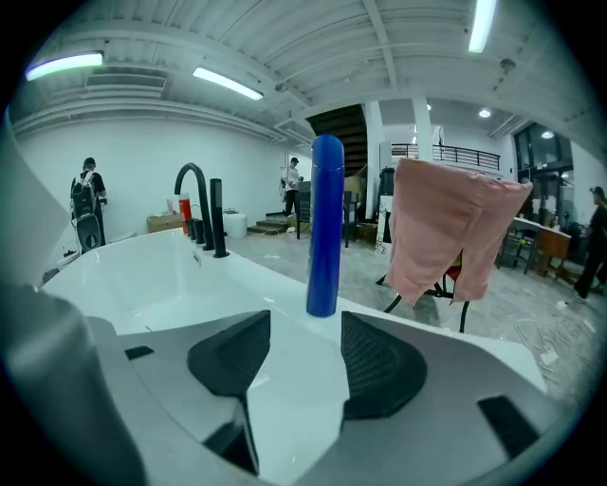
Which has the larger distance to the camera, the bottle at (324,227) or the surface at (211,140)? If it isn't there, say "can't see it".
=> The surface at (211,140).
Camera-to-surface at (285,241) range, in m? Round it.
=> 2.7 m.
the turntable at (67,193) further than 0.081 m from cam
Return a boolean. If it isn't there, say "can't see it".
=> can't see it
